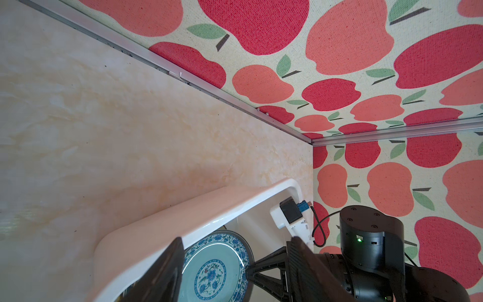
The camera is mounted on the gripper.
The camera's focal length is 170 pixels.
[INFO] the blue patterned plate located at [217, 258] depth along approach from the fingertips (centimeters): 10.7
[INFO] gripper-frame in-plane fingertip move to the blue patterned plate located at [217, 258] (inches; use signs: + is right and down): (-1.4, 7.3)
